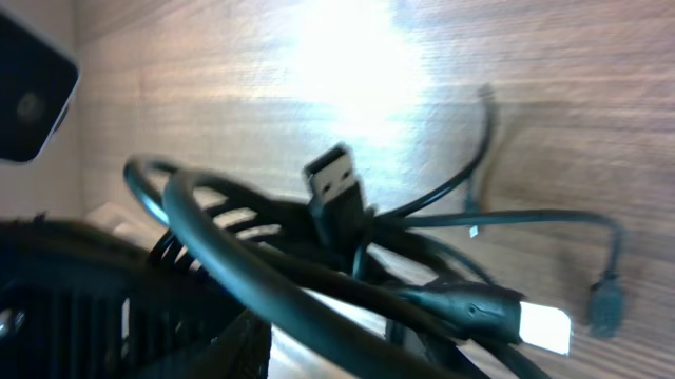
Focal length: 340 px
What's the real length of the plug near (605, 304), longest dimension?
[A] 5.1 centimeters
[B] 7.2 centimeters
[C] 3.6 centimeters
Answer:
[C] 3.6 centimeters
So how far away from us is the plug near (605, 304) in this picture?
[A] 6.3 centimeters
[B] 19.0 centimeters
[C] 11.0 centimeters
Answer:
[B] 19.0 centimeters
